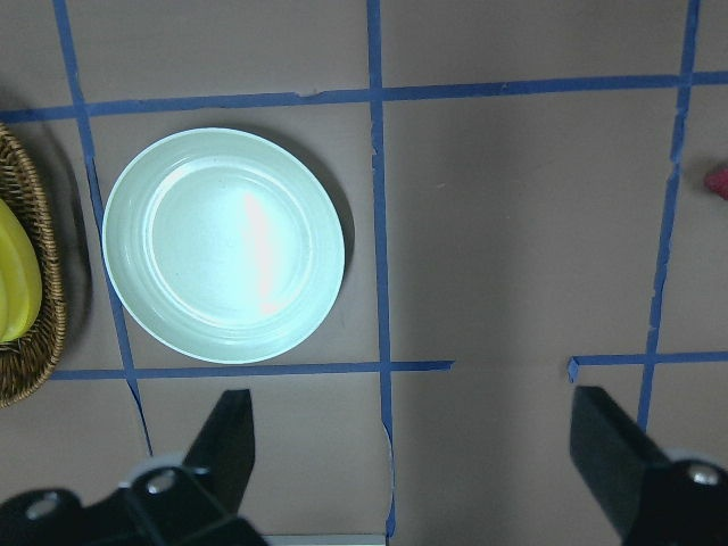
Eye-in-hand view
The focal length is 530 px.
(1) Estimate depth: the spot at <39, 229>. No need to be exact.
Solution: approx. 43 cm
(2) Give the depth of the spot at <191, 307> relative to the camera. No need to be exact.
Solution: approx. 47 cm
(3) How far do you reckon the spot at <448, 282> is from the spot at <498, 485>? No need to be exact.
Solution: approx. 22 cm
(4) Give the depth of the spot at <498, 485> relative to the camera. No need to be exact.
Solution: approx. 53 cm
